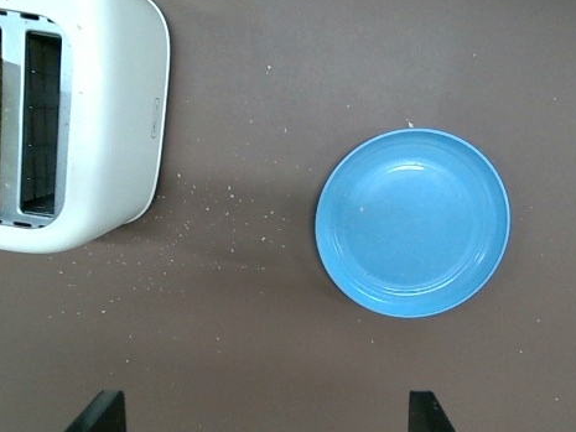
Checking: how far is the point at 73,261 from the point at 285,250 in inches? Roughly is fine. Return JSON.
=> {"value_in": 9}
Checking: how far is the point at 66,292 from the point at 551,391 in inches? Roughly is fine. Return JSON.
=> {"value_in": 22}
Checking: how far is the point at 68,360 from the point at 60,64 in inches? Roughly is fine. Return JSON.
=> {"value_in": 14}
What's the distance from my viewpoint to the point at 551,391 in inches? Roughly is fine. Return JSON.
=> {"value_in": 22}
I'm trying to figure out how much farther back the point at 66,292 is than the point at 109,410. Any idea in inches? Roughly is fine. Return JSON.
=> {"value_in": 16}
Could you estimate how far the point at 60,64 is from the camera in inches? Roughly is fine. Return JSON.
=> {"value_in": 15}
What's the depth to the point at 73,261 in inches? Roughly is fine. Return JSON.
=> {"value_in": 21}
camera to the point at 68,360 distance pls
Use inches. Roughly is fine. Return JSON.
=> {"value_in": 22}
